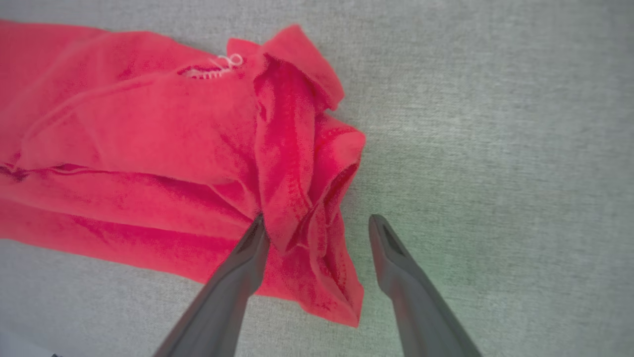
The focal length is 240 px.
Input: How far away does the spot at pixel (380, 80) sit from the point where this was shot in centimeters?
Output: 11.6 centimeters
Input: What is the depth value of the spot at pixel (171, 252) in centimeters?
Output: 12.9 centimeters
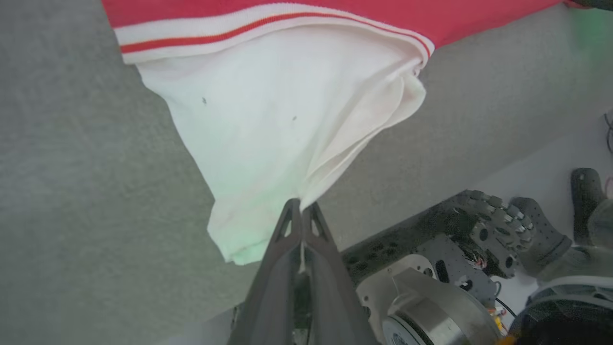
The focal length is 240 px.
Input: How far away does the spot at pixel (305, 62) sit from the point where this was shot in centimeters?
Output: 15.1 centimeters
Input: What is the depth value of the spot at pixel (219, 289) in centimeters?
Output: 15.9 centimeters
